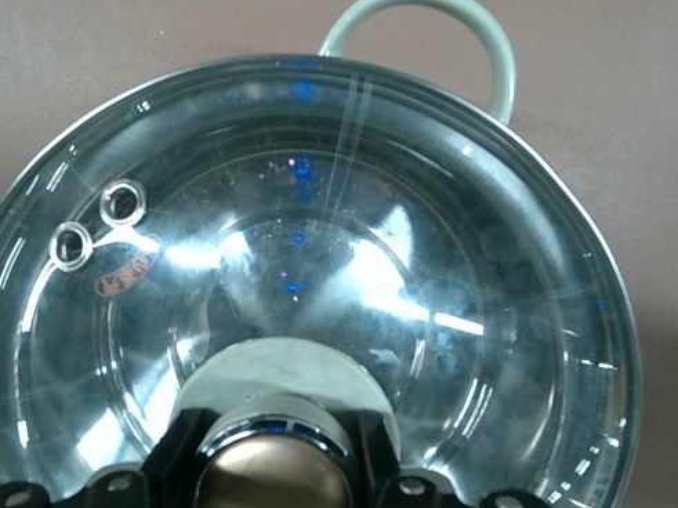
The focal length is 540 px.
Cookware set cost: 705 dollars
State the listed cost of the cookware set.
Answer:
705 dollars
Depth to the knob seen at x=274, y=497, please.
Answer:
Roughly 0.129 metres.
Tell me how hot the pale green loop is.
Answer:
Can't tell from the photo.
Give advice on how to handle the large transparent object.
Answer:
Lift it gently by its knob and avoid knocking it, since glass can crack or shatter.
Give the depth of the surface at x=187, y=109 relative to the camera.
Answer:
Roughly 0.179 metres.
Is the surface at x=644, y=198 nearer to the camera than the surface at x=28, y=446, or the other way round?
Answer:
The surface at x=28, y=446.
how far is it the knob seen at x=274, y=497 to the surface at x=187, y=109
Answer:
Roughly 0.125 metres.
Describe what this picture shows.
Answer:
A round glass lid with a metal rim and a bronze-topped knob sits over a pot with a pale green handle on a brownish surface, with black gripper parts at the bottom edge.
